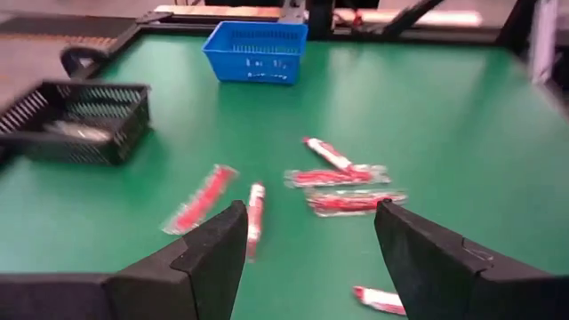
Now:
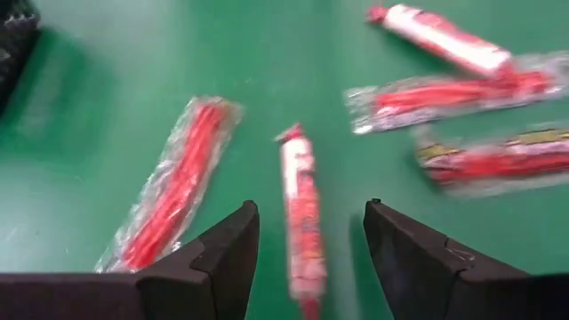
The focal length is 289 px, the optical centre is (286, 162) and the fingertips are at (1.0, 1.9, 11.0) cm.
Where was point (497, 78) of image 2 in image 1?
[347, 172]
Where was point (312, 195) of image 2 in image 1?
[260, 206]
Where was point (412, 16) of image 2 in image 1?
[318, 143]
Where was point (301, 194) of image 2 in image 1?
[256, 204]
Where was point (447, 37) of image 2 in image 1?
[330, 153]
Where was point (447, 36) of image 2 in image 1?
[330, 153]
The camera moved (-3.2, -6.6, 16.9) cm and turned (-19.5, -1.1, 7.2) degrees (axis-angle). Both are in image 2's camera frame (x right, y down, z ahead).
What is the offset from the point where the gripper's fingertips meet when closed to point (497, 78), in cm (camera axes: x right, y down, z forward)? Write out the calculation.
In image 1: (347, 172)
Lens distortion: small
Without the rotation = (347, 172) rotated by (19.5, 1.1, -7.2) degrees = (351, 62)
Shift in x = 351 - 497 = -146 px
Pixels from centre = 351 - 286 = 65 px
Depth = (focal length × move right - pixels from centre × move ahead) / shift = (289 × (-3.2) - 65 × 16.9) / (-146) = (-924.8 - 1098.5) / (-146) = -2023.3 / (-146) = 13.9 cm
Right of the camera ≈ 10.3 cm
Down from the camera ≈ -4.1 cm
Offset = (right, down, depth) - fingertips = (10.3, -4.1, 13.9) - (1.0, 1.9, 11.0) = (9.3, -6.0, 2.9) cm
Between the fingers? no
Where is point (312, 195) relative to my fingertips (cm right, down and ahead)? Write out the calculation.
In image 1: (260, 206)
Lens distortion: small
Without the rotation = (260, 206) rotated by (19.5, 1.1, -7.2) degrees = (265, 110)
Shift in y = 110 - 195 = -85 px
Pixels from centre = 110 - 162 = -52 px
Depth = (focal length × move down - pixels from centre × move ahead) / shift = (289 × (-6.6) - (-52) × 16.9) / (-85) = (-1907.4 - (-878.8)) / (-85) = -1028.6 / (-85) = 12.1 cm
Right of the camera = (x - centre x) × depth / focal length = (312 - 286) × 12.1 / 289 = 1.1 cm
Down from the camera = (y - centre y) × depth / focal length = (195 - 162) × 12.1 / 289 = 1.4 cm
Offset = (right, down, depth) - fingertips = (1.1, 1.4, 12.1) - (1.0, 1.9, 11.0) = (0.1, -0.5, 1.1) cm
Between the fingers? maybe
